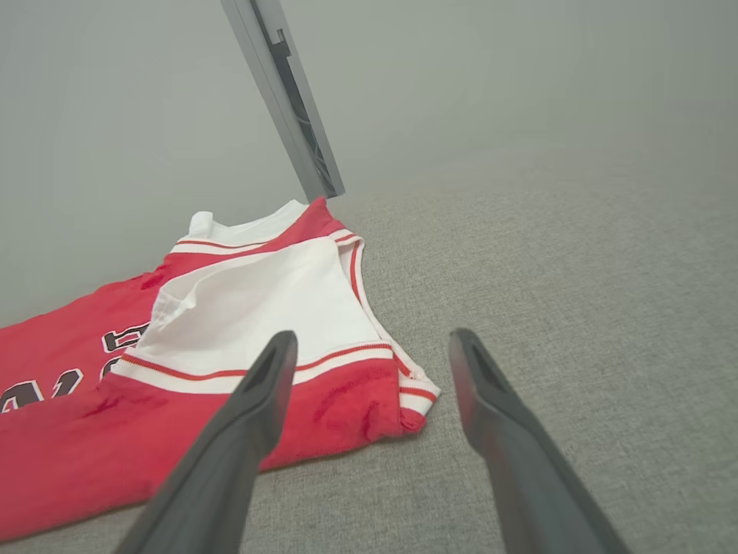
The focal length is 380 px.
Along the camera's viewing axis, the surface at column 481, row 31 is 55.3 centimetres out.
The distance from the camera to the surface at column 127, row 415 is 20.1 centimetres.
From the camera's viewpoint, the closer of the surface at column 570, row 231 and the surface at column 48, row 39 is the surface at column 570, row 231.
Straight-line distance, the surface at column 314, row 275 to the surface at column 141, row 379: 11.8 centimetres.
